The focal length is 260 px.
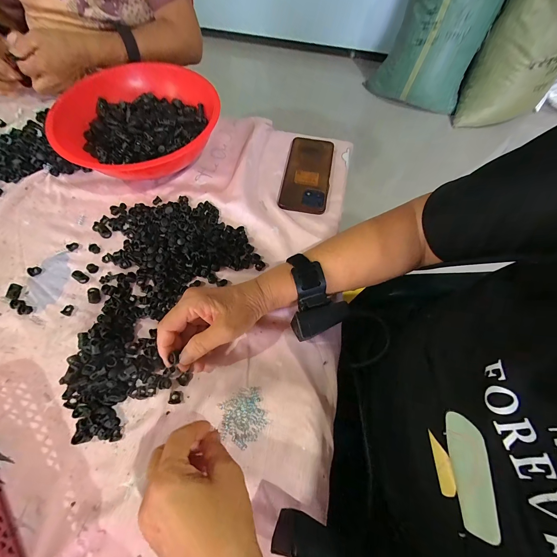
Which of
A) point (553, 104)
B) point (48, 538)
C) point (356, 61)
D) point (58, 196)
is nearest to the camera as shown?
point (48, 538)

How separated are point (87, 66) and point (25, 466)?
662 mm

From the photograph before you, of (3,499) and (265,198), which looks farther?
(265,198)

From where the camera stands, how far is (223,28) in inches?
66.66

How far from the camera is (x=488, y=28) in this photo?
1.051 metres

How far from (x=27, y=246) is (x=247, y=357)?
14.51 inches

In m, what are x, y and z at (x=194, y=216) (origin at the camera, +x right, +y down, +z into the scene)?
(-0.125, -0.093, 0.387)

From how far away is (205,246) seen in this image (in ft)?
1.202

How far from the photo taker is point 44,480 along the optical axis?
0.875ft

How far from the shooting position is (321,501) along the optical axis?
26.8 cm

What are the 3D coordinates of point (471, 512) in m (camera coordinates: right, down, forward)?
(0.145, 0.175, 0.194)

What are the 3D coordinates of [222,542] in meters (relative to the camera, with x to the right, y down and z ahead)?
(-0.037, 0.176, 0.173)

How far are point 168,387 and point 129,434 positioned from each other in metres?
0.060

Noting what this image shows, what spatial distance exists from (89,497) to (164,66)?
1.994ft

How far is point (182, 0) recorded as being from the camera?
0.510 m

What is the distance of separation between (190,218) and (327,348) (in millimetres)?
271

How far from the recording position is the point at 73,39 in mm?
468

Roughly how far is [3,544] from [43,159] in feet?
1.657

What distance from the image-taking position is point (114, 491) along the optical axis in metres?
0.263

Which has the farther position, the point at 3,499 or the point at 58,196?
the point at 58,196

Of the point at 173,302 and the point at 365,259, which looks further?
the point at 173,302

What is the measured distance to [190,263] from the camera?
1.159ft

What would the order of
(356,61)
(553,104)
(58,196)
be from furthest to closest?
1. (356,61)
2. (553,104)
3. (58,196)
